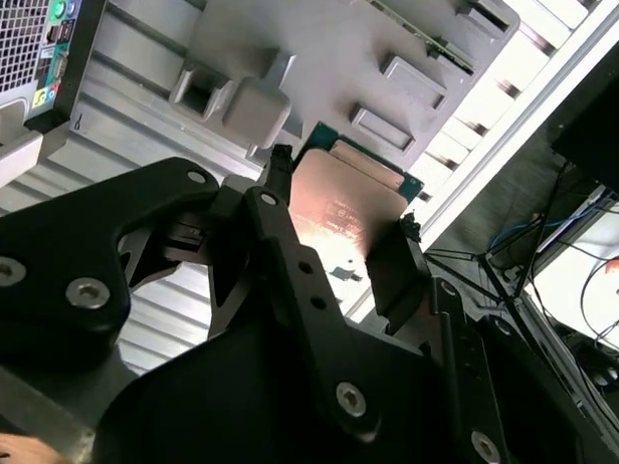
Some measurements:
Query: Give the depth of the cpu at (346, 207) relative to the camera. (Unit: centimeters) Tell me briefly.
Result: About 14.3 cm from the camera.
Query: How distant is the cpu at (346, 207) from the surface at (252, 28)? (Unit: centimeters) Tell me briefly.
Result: Roughly 23.3 cm.
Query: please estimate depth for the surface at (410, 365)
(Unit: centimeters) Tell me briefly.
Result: Roughly 8.5 cm from the viewpoint.
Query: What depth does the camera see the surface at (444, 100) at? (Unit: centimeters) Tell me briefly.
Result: 32.7 cm.
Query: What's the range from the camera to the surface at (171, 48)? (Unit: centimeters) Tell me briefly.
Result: Depth: 32.5 cm.
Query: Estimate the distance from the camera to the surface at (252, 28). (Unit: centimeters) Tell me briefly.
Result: Somewhere near 31.1 cm.
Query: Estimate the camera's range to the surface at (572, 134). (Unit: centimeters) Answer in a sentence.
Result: It's roughly 118.1 cm from the lens.
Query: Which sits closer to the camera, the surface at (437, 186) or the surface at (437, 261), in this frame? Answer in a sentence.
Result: The surface at (437, 186) is closer to the camera.
